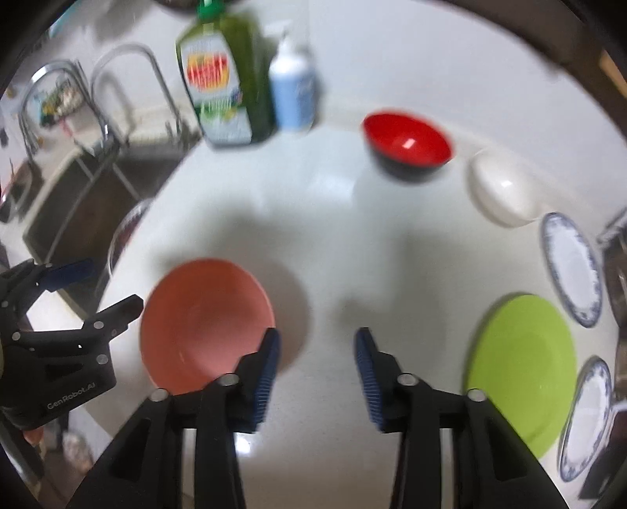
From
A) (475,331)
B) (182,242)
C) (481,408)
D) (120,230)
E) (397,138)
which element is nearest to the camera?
(481,408)

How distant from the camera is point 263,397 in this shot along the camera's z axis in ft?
0.252

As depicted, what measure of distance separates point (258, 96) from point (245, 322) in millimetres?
290

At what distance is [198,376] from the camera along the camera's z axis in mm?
193

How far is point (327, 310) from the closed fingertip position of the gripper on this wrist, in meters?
0.099

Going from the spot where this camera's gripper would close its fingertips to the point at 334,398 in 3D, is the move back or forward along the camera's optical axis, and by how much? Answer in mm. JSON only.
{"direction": "forward", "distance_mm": 65}

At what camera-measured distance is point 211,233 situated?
0.882ft

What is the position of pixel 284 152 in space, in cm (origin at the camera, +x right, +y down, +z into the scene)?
(-4.7, -16.9, 32.3)

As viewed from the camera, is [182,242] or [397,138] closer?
[182,242]

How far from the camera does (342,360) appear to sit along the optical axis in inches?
8.22

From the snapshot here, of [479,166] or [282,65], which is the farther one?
[479,166]

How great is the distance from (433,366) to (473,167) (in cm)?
25.2

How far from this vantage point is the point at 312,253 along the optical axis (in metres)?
0.254

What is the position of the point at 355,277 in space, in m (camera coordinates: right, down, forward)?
(0.039, 0.009, 0.241)

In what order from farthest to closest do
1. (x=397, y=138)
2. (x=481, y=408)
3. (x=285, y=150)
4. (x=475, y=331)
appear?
(x=285, y=150)
(x=397, y=138)
(x=475, y=331)
(x=481, y=408)

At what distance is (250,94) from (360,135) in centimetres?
18.1

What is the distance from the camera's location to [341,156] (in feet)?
1.037

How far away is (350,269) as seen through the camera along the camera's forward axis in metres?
0.246

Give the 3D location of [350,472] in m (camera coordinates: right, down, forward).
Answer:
(0.031, 0.188, 0.162)

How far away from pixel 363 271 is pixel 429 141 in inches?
8.32

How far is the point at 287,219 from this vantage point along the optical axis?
27.2cm

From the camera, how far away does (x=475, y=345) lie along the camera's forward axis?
20.6cm

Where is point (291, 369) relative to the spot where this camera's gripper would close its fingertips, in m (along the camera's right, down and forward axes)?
(-0.024, 0.056, 0.076)

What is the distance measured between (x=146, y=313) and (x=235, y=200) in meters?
0.176

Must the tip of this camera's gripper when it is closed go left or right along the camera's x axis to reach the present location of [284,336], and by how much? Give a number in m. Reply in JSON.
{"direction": "left", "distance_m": 0.031}

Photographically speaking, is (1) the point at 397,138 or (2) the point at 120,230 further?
(2) the point at 120,230

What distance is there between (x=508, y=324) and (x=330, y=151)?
0.324 m
